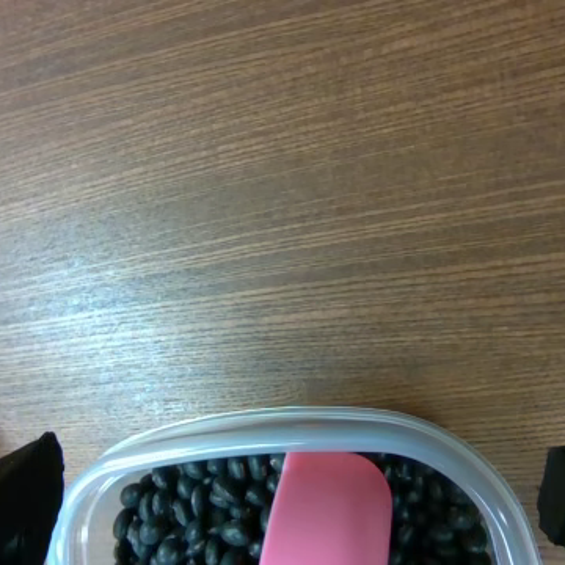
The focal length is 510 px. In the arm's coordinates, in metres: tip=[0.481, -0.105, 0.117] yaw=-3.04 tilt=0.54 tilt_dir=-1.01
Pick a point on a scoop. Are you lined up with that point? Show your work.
Scoop: at (319, 503)
Where the gripper would land: (362, 408)
Error right in the image ≈ -0.012 m
Error up in the image ≈ -0.027 m
Image right, in the arm's axes = (cos(yaw), sin(yaw)) = (cos(-3.04), sin(-3.04)) = (-0.995, -0.101)
Image up, in the arm's axes = (-sin(yaw), cos(yaw)) = (0.101, -0.995)
Move = error right × image right + error up × image up = -0.012 × (-0.995, -0.101) + (-0.027) × (0.101, -0.995) = (0.009, 0.028) m
Target = tip + move = (0.481, -0.105) + (0.009, 0.028) = (0.490, -0.077) m
Length of the move = √(0.009² + 0.028²) = 0.029 m
Lined up (within 0.02 m)? 0.029 ≥ 0.02, so no
